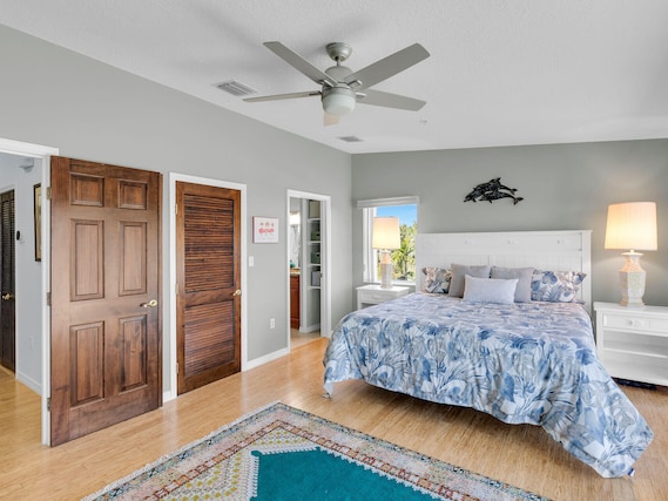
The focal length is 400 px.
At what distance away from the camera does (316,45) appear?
2.62m

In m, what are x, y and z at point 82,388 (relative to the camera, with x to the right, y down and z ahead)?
(-1.81, 1.00, 2.90)

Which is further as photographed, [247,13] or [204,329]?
[204,329]

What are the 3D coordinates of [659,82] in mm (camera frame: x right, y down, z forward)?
(2452, -1265, 3063)

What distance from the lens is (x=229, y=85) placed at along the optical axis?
3.35 metres

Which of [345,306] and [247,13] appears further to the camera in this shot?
[345,306]

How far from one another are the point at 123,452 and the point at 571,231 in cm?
485

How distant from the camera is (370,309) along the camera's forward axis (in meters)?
3.86

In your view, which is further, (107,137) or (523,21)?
(107,137)

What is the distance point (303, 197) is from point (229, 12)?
3.06m

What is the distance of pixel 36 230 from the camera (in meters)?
3.69

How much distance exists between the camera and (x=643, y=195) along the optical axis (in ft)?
14.6

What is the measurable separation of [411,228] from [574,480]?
3.97 m

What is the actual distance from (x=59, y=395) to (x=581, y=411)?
3417mm

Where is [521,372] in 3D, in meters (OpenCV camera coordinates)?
(1.29, 0.84, 2.78)

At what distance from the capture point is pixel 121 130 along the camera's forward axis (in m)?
3.19

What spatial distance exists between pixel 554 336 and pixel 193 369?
307 centimetres

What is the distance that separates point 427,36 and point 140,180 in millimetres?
2365

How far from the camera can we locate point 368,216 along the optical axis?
6.20m

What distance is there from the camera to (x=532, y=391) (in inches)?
108

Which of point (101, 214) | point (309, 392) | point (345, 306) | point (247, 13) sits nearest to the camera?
point (247, 13)

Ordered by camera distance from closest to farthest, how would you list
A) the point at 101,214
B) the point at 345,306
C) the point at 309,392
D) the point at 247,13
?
the point at 247,13
the point at 101,214
the point at 309,392
the point at 345,306

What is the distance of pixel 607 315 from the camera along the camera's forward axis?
395 centimetres
